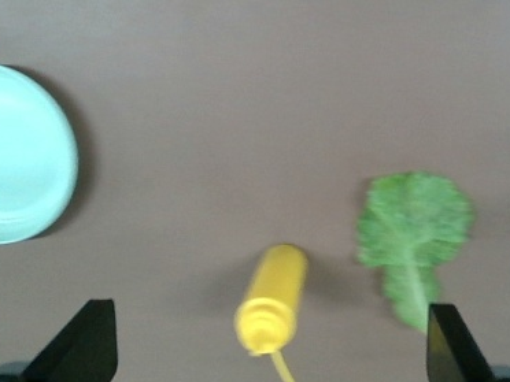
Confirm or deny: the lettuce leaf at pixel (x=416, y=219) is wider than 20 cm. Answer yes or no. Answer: no
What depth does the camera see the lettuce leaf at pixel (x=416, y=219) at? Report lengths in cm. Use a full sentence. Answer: The lettuce leaf at pixel (x=416, y=219) has a depth from the camera of 54.3 cm.
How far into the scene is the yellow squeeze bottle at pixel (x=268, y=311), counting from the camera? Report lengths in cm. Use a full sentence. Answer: The depth of the yellow squeeze bottle at pixel (x=268, y=311) is 43.6 cm.
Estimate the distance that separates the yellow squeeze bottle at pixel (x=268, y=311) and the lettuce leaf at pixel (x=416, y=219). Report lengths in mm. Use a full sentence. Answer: The vector from the yellow squeeze bottle at pixel (x=268, y=311) to the lettuce leaf at pixel (x=416, y=219) has a length of 187 mm.
